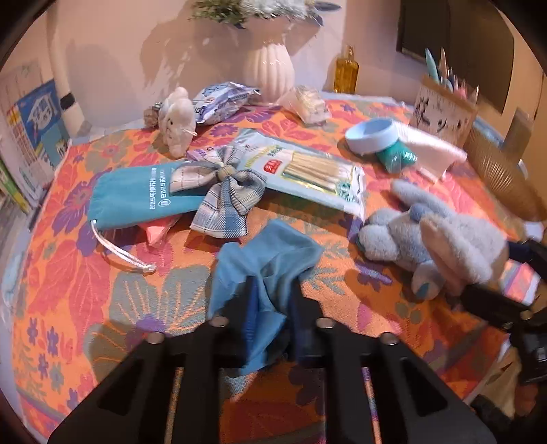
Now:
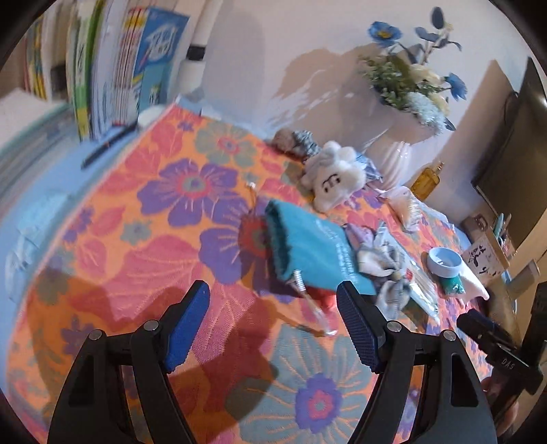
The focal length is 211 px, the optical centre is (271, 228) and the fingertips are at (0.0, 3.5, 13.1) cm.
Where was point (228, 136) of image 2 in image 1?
[109, 144]
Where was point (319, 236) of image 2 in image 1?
[126, 181]
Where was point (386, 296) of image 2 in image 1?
[212, 203]
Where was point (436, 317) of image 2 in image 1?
[349, 205]
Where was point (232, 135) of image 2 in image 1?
[113, 141]
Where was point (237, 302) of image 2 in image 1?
[92, 266]
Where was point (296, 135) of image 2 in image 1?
[155, 107]
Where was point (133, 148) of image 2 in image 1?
[48, 198]
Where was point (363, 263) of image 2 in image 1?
[174, 182]
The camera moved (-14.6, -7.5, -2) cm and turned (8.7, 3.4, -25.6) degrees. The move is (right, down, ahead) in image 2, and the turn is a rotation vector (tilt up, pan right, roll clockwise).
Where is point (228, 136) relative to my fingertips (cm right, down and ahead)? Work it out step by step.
Same point in image 1: (109, 144)
Lens distortion: too large to triangulate
Estimated depth ≈ 29.2 cm
Right of the camera ≈ -6.5 cm
Down from the camera ≈ -13.8 cm
Offset = (right, down, depth) - fingertips = (-6.5, -13.8, 29.2) - (0.0, 3.5, 13.1) = (-6.5, -17.3, 16.1) cm
Would the fingertips close on that exact spot? no
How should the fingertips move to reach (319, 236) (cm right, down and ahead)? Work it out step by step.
Same point in image 1: (126, 181)
Lens distortion: too large to triangulate
Estimated depth ≈ 16.9 cm
Right of the camera = (x - centre x) * depth / focal length = (319 - 271) * 16.9 / 211 = 3.8 cm
Down from the camera = (y - centre y) * depth / focal length = (236 - 228) * 16.9 / 211 = 0.6 cm
Offset = (right, down, depth) - fingertips = (3.8, 0.6, 16.9) - (0.0, 3.5, 13.1) = (3.8, -2.9, 3.8) cm
Would the fingertips close on that exact spot? no
